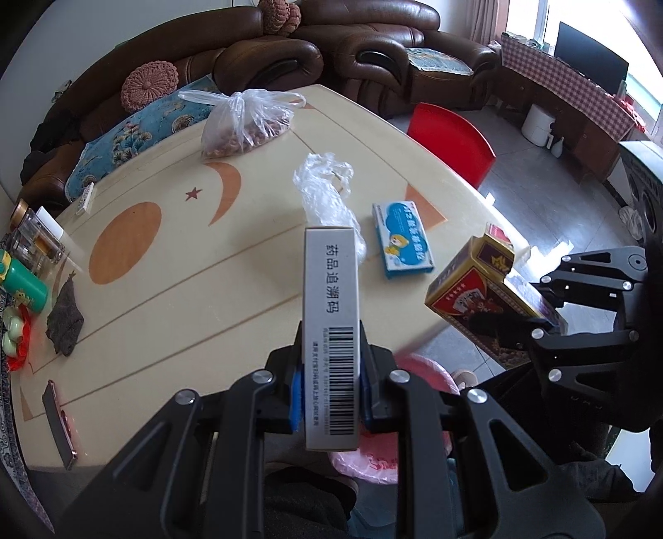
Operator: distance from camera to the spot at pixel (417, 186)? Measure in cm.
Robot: 40 cm.
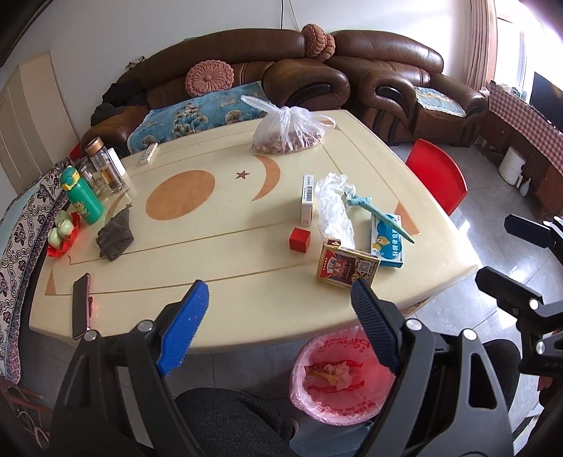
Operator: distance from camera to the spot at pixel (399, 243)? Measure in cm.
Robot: 35 cm.
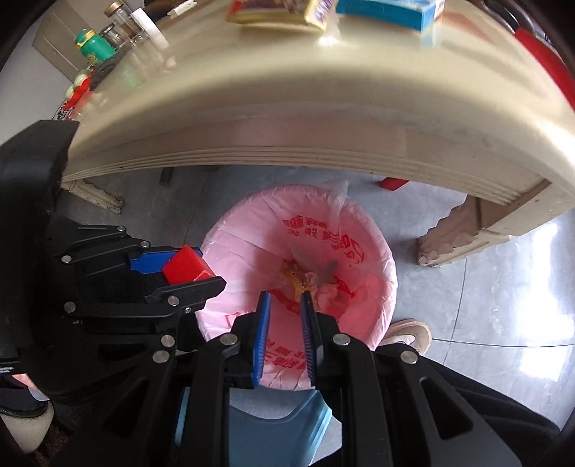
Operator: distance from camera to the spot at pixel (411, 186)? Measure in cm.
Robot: 50 cm.
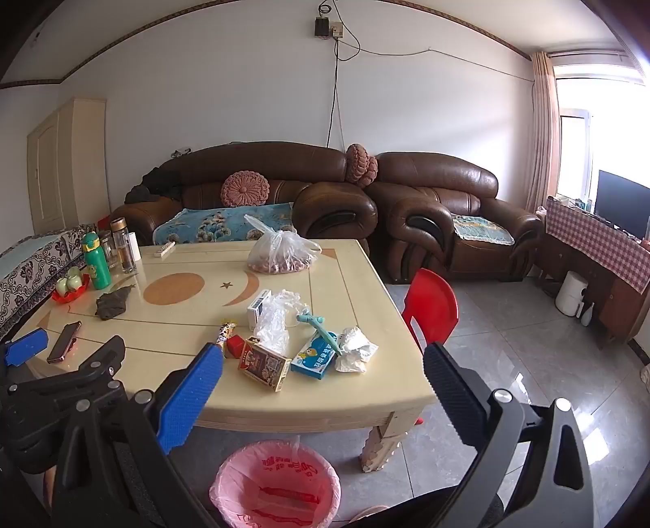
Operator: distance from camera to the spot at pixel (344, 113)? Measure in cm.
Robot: 186 cm.
